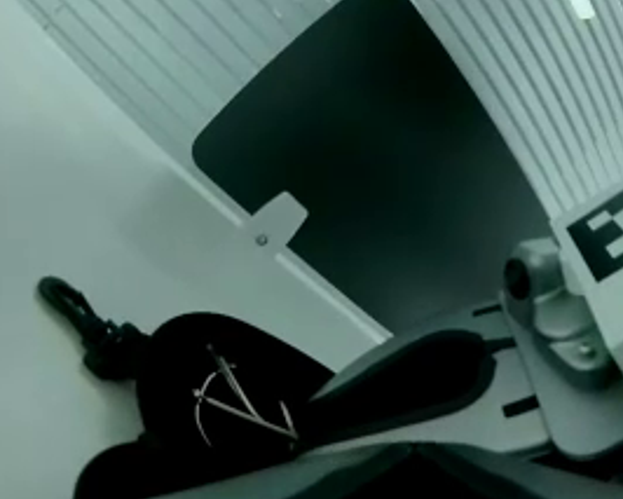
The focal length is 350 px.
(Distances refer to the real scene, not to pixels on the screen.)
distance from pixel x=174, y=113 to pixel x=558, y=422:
357 millimetres
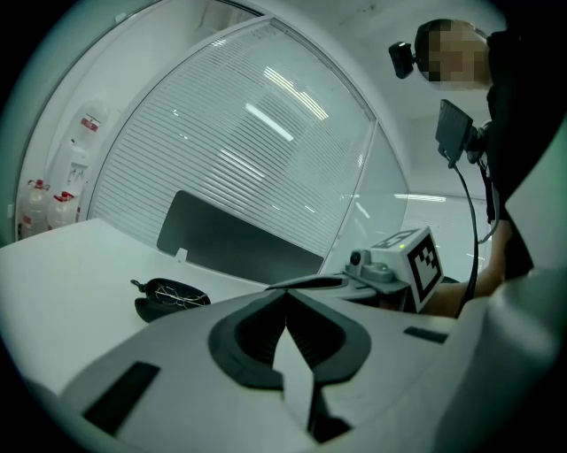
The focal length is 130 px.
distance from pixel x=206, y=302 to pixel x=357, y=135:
1264 millimetres
